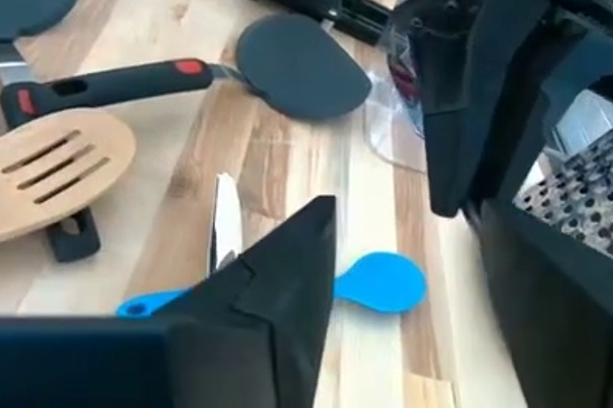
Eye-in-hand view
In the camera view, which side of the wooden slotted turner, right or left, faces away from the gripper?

left

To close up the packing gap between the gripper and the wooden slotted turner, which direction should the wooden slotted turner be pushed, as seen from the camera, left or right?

right

